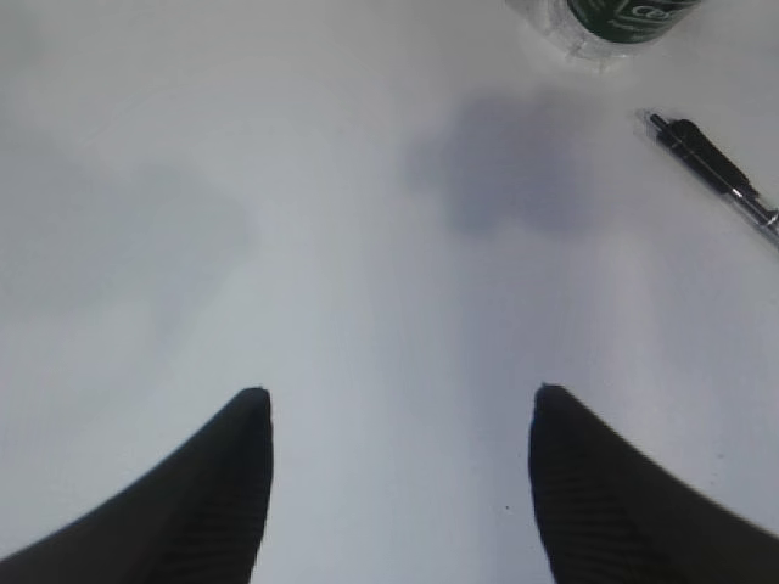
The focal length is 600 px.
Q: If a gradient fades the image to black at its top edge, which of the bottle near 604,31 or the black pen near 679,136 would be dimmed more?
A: the bottle
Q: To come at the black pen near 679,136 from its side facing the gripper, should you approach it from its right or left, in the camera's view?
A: left
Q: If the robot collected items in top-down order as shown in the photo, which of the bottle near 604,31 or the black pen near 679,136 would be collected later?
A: the black pen
